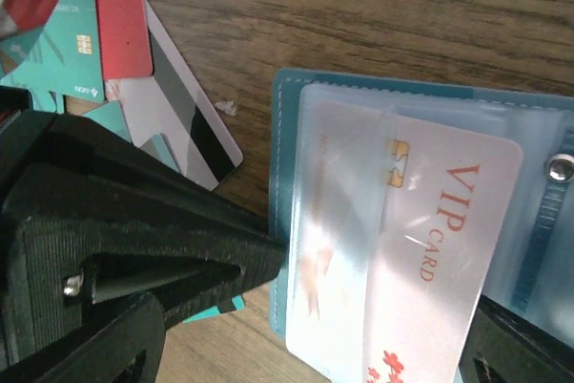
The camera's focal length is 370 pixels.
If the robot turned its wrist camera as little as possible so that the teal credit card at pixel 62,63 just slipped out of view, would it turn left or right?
right
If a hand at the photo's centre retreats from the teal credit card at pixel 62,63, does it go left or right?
right
